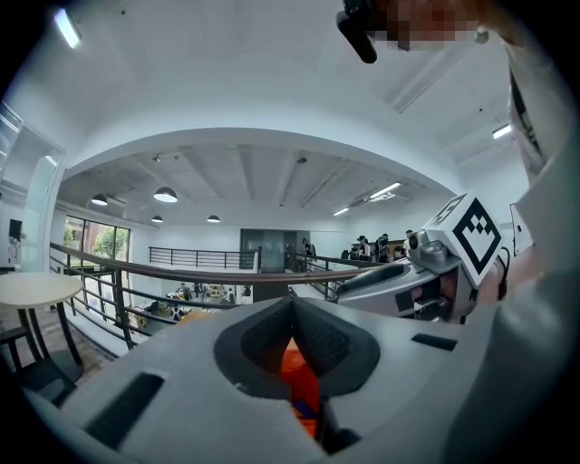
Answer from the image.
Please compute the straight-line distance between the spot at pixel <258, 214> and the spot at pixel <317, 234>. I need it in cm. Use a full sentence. Taking depth into account, the spot at pixel <258, 214> and the spot at pixel <317, 234> are 295.3 cm apart.
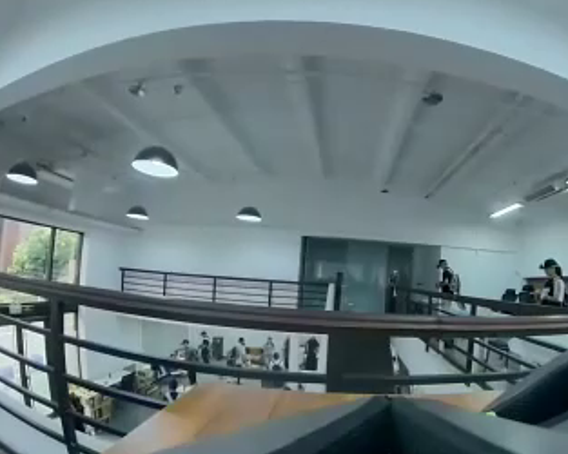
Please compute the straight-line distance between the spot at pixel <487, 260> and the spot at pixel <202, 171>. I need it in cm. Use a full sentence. Taking depth into account, the spot at pixel <487, 260> and the spot at pixel <202, 171> are 658.4 cm apart.
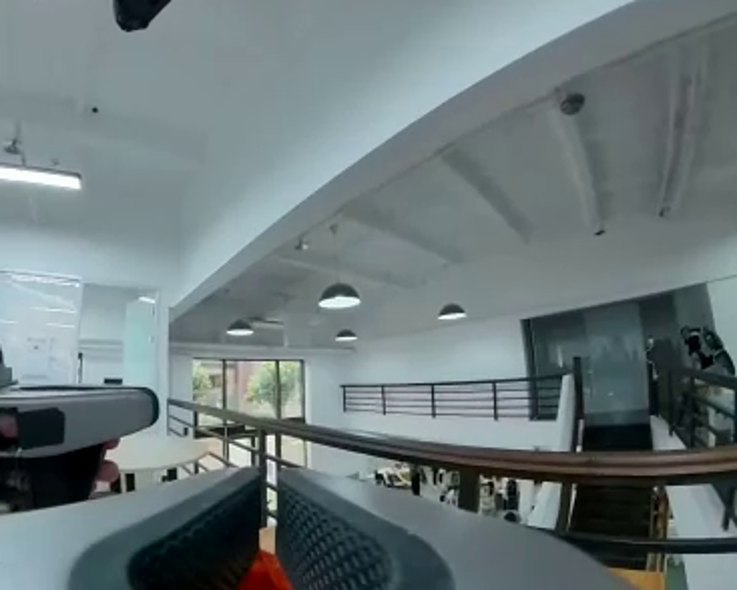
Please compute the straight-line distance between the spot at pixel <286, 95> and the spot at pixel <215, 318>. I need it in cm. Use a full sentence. Taking depth into account, the spot at pixel <286, 95> and the spot at pixel <215, 318> are 555.6 cm apart.
